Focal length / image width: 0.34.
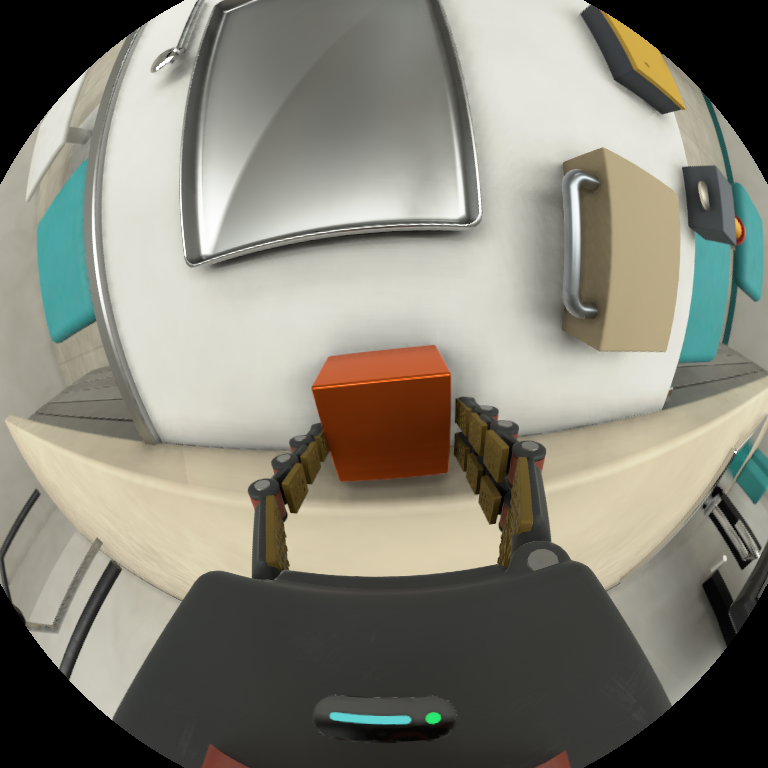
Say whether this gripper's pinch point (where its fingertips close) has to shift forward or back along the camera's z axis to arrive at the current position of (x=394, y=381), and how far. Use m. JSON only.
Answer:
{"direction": "back", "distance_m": 0.023}

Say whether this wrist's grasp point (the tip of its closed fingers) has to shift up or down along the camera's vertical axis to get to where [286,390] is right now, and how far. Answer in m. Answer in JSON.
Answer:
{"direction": "up", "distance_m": 0.031}

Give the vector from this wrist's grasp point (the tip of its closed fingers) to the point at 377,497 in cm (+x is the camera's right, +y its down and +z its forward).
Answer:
(-1.0, 4.4, 0.9)

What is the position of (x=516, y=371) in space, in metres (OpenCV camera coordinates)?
(0.108, -0.010, 0.193)

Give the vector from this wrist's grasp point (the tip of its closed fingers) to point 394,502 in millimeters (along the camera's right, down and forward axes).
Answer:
(2, 46, 5)

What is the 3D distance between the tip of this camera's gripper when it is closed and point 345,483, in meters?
0.057

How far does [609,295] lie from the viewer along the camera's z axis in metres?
0.114

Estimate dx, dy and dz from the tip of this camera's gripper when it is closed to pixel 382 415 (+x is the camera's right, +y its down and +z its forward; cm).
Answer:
(-0.7, -1.8, -1.2)

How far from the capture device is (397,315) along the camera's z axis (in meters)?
0.175

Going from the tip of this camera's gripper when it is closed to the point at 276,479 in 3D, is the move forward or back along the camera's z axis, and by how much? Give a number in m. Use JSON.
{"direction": "back", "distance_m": 0.055}

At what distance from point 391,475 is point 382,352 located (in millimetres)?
86

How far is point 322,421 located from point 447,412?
76 millimetres

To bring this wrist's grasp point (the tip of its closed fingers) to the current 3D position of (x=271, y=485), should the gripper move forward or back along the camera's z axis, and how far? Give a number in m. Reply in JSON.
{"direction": "back", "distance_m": 0.064}

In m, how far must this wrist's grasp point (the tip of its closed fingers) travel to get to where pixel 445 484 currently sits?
0.057

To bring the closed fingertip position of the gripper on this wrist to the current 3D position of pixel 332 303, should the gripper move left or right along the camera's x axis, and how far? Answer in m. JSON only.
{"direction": "left", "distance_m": 0.041}

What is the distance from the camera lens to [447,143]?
115 millimetres

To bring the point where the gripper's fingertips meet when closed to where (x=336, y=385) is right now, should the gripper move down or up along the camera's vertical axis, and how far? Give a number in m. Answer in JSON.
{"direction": "up", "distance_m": 0.036}

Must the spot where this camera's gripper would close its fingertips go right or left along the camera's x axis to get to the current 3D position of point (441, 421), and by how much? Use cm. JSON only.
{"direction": "right", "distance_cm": 2.9}

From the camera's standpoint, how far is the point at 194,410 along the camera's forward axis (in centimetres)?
21.4
